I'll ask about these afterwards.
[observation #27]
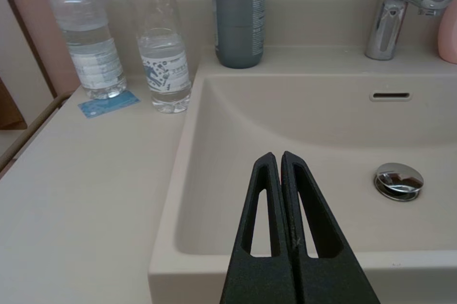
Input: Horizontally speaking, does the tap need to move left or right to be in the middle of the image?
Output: Left.
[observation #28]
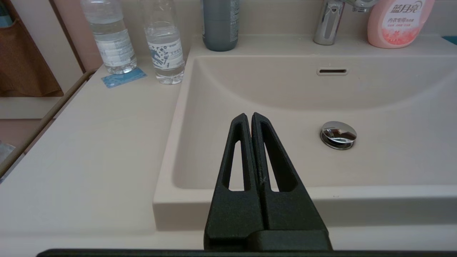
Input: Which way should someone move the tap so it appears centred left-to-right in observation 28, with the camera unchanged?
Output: Left.
